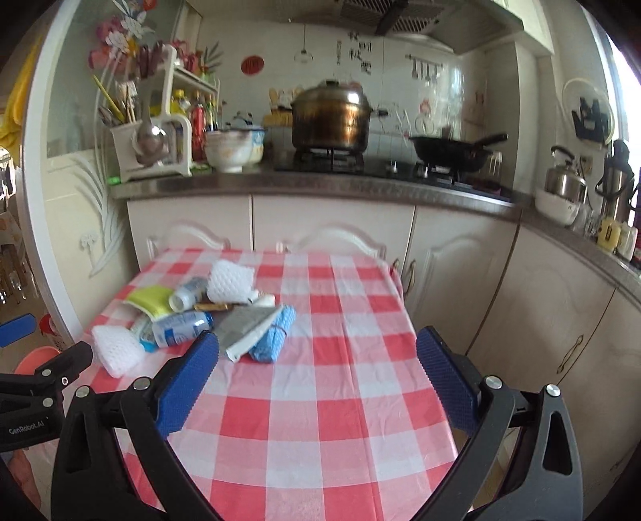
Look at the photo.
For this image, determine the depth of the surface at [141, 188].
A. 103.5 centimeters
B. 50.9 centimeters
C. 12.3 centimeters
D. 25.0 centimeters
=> B. 50.9 centimeters
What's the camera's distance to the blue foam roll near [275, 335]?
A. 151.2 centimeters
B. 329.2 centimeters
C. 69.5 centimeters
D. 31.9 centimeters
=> D. 31.9 centimeters
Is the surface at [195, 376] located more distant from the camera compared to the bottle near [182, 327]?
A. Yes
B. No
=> B. No
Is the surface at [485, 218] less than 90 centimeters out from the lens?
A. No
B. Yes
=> B. Yes
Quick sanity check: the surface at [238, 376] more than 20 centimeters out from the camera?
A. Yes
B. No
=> A. Yes
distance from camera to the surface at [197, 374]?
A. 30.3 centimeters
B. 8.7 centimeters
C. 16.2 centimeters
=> B. 8.7 centimeters
